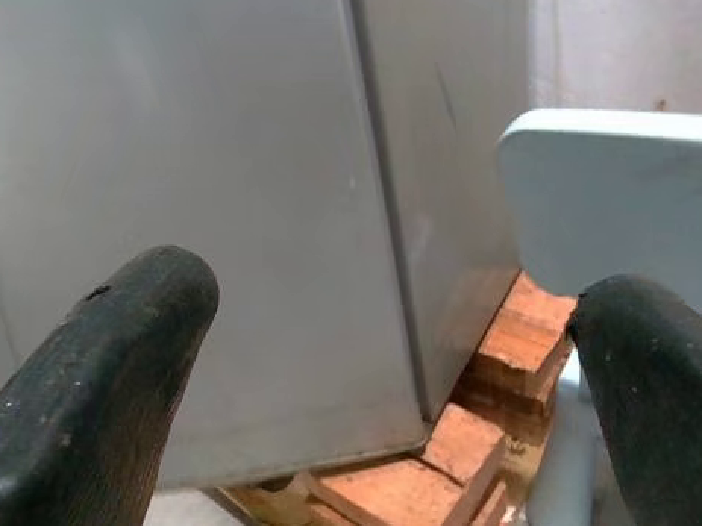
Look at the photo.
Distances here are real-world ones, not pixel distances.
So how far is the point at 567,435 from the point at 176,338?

30 inches

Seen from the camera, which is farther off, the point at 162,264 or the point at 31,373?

the point at 162,264

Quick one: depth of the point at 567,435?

30 inches

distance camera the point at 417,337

27 inches

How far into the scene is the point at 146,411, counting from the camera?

3 inches

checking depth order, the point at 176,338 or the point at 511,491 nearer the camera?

the point at 176,338

